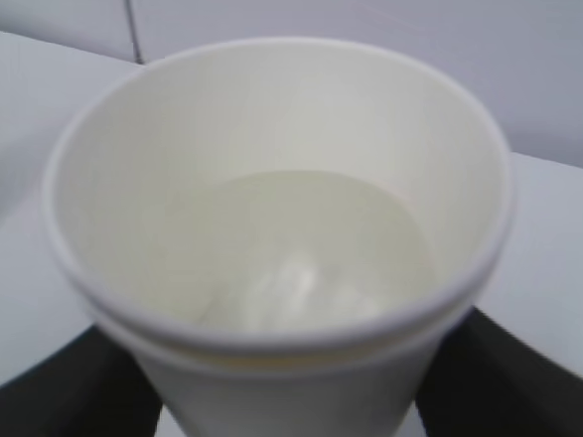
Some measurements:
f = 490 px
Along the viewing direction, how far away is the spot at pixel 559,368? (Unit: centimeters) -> It's about 7.8 cm away.
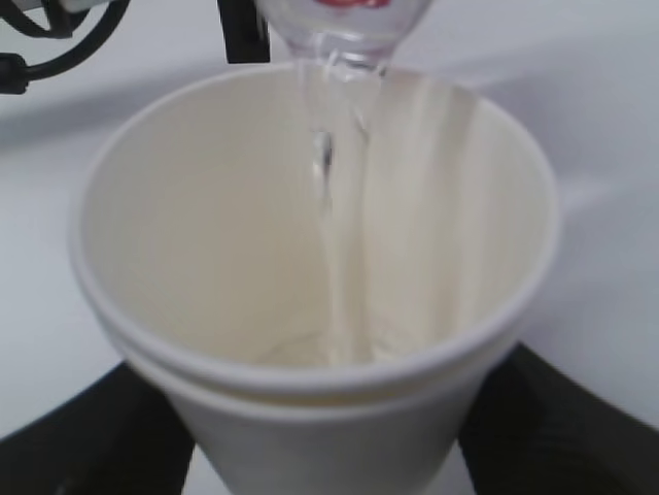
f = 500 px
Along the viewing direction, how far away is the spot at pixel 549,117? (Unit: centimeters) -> It's about 31.1 cm away.
